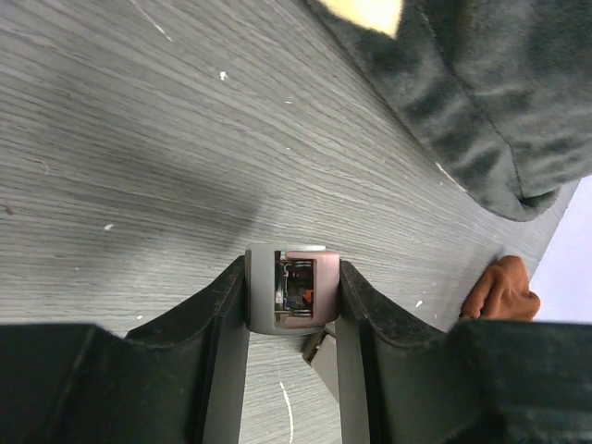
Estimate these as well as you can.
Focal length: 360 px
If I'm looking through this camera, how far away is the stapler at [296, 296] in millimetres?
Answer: 109
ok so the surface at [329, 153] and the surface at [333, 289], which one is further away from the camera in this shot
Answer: surface at [329, 153]
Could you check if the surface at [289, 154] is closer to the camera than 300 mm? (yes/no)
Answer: yes
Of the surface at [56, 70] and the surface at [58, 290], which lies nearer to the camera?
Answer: surface at [56, 70]
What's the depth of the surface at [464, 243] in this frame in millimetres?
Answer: 398
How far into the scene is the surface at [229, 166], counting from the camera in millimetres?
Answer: 161
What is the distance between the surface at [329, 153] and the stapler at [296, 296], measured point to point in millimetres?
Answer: 112
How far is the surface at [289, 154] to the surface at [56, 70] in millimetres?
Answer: 102
